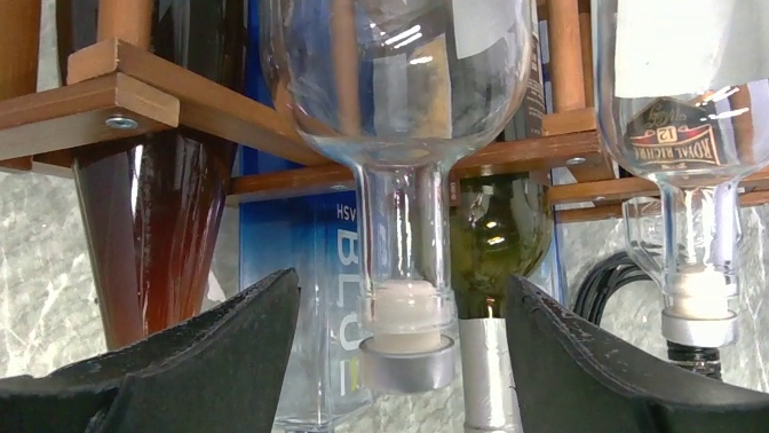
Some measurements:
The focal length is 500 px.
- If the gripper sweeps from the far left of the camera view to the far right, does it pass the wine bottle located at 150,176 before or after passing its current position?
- before
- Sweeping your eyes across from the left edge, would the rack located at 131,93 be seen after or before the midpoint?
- before
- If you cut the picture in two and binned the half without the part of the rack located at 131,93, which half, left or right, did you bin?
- right
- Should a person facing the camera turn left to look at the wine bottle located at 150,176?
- no
